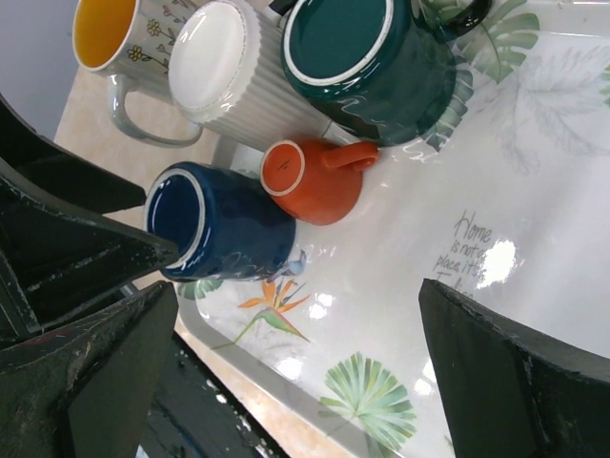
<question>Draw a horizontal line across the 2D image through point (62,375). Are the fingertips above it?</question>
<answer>yes</answer>
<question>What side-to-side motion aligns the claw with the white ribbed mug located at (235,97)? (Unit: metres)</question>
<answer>0.040m left</answer>
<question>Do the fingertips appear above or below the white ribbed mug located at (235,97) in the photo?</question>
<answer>below</answer>
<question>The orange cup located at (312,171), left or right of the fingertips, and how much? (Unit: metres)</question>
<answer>0.007m right</answer>
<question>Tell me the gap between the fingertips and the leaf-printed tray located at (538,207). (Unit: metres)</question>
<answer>approximately 0.169m</answer>
